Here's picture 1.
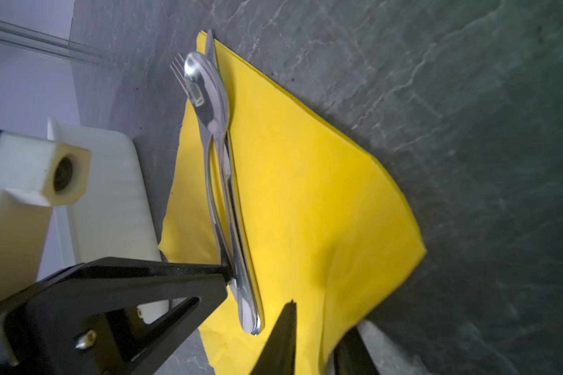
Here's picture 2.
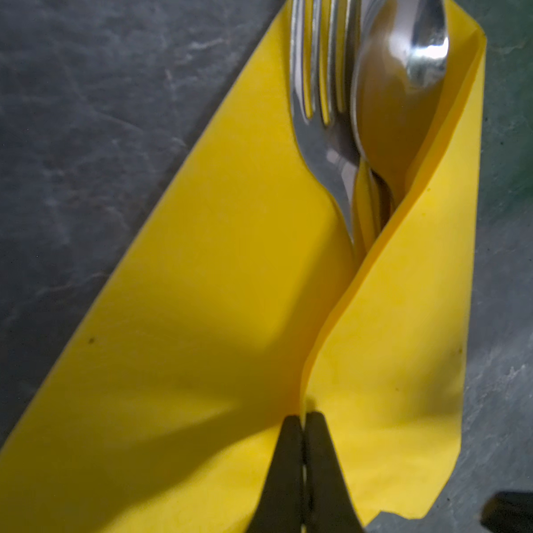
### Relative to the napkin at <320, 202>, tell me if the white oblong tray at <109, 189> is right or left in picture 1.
left

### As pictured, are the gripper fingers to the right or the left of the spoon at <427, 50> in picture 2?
left

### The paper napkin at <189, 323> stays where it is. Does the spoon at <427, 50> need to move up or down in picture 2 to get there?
down

